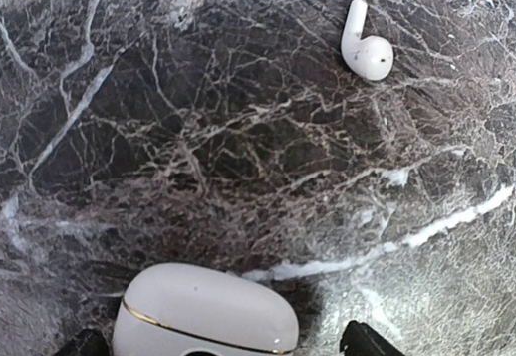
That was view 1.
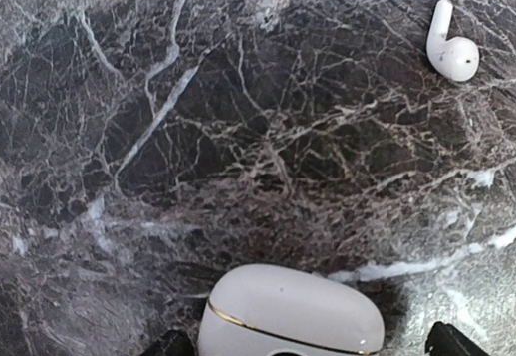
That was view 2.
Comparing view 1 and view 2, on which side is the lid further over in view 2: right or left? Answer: right
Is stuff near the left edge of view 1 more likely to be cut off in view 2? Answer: no
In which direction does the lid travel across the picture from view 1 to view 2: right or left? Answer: right
